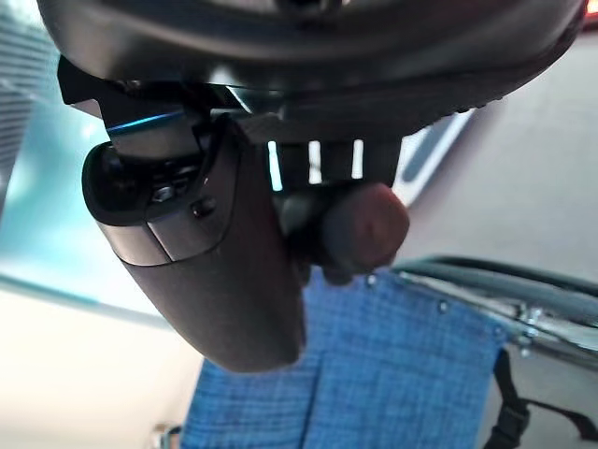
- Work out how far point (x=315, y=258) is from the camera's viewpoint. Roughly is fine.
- Roughly 8 cm.
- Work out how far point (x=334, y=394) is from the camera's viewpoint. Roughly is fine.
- Roughly 19 cm.
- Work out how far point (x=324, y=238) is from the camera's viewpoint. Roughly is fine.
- Roughly 8 cm.
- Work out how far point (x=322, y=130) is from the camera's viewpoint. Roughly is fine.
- Roughly 7 cm.
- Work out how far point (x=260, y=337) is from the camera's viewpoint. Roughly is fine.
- Roughly 7 cm.
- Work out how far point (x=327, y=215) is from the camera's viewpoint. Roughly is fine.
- Roughly 8 cm.
